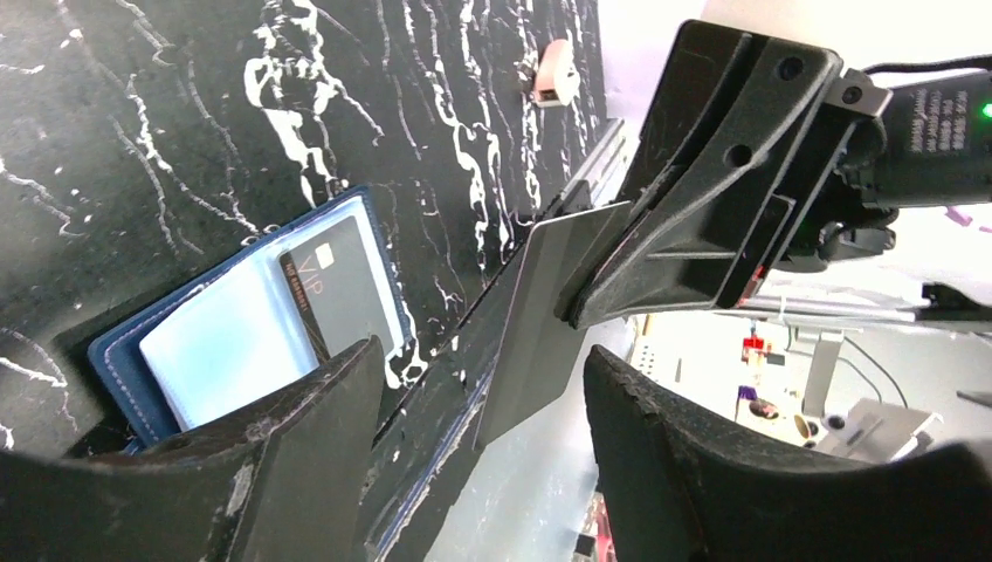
Input: If the card holder at column 212, row 348 were dragged vertically to the bottom of the photo, would the bottom-left quarter contain it? Answer in JSON.
Output: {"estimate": "yes"}
Input: Moving the grey credit card at column 325, row 266 which way, left or right, would make it less off-centre in the picture? Answer in JSON.
Output: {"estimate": "right"}
Input: Measuring sideways from the card holder at column 212, row 348, which edge of the frame, left or right, could a ruler reach in the shortest distance? Answer in JSON.
Output: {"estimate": "left"}
